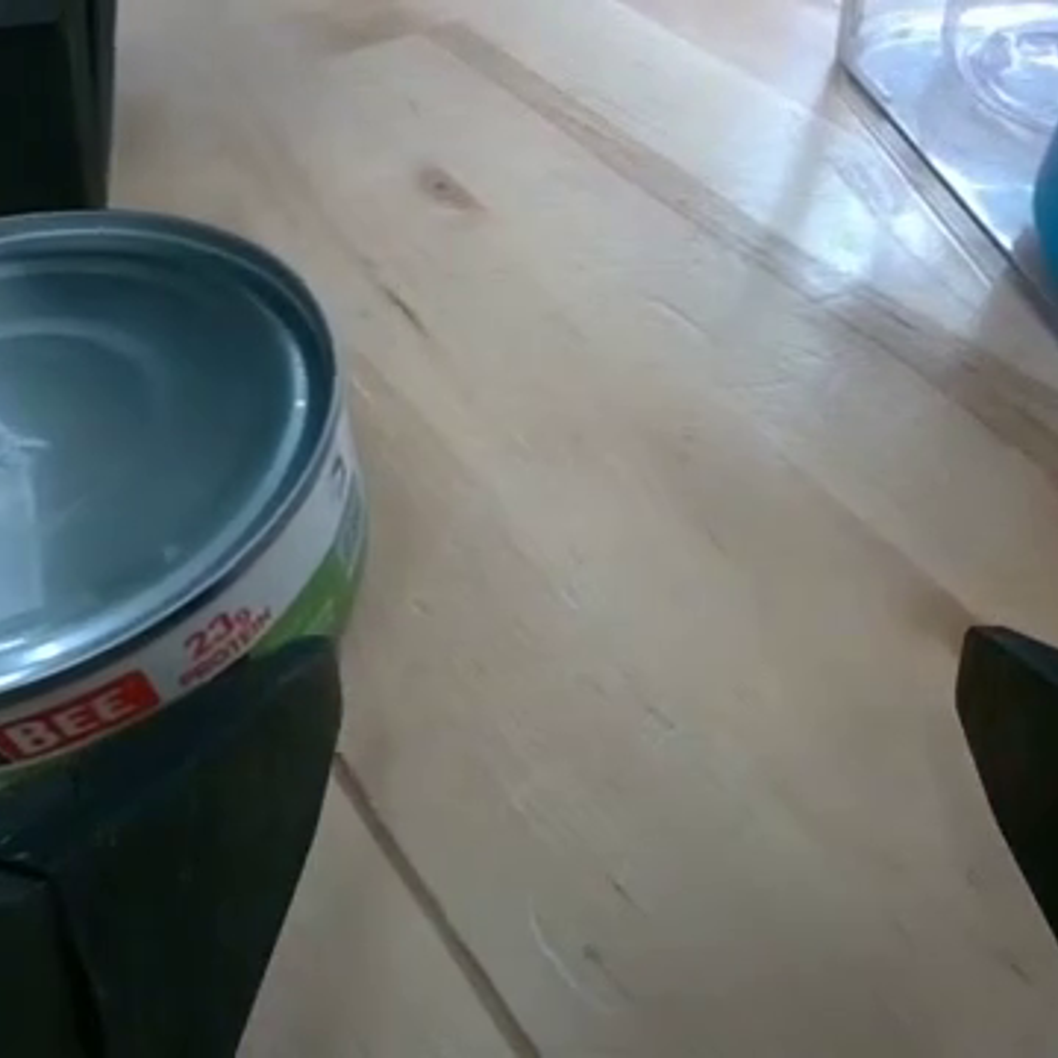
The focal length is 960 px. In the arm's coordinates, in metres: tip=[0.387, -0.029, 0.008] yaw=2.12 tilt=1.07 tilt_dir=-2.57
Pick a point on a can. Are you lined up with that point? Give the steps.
Can: at (1, 515)
Going straight down, the gripper lands at: (665, 788)
Gap right in the image: about -0.076 m
Gap up in the image: about 0.015 m
Image right, in the arm's axes = (cos(yaw), sin(yaw)) = (cos(2.12), sin(2.12)) = (-0.522, 0.853)
Image up, in the arm's axes = (-sin(yaw), cos(yaw)) = (-0.853, -0.522)
Move = gap right * image right + gap up * image up = -0.076 * (-0.522, 0.853) + 0.015 * (-0.853, -0.522) = (0.027, -0.073) m
New position = tip + move = (0.387, -0.029) + (0.027, -0.073) = (0.414, -0.102) m
Distance to move = sqrt(0.027^2 + (-0.073)^2) = 0.078 m
Lined up (within 0.02 m)? 0.078 >= 0.02, so no
